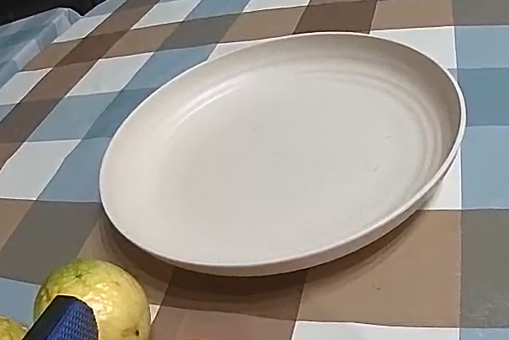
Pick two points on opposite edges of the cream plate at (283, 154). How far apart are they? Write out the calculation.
True span: about 19.1 cm
Opposite edges: (107, 213), (461, 95)
Apparent span = sqrt((461 - 107)^2 + (213 - 95)^2) = 373 px
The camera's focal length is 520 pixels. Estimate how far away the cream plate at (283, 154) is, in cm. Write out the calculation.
Distance = focal length * true span / apparent span = 520 * 19.1 / 373 = 26.6 cm
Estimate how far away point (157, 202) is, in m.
0.28
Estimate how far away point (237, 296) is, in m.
0.22
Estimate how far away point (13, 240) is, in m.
0.28
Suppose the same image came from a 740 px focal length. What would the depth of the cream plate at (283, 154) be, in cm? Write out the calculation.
Distance = focal length * true span / apparent span = 740 * 19.1 / 373 = 37.9 cm
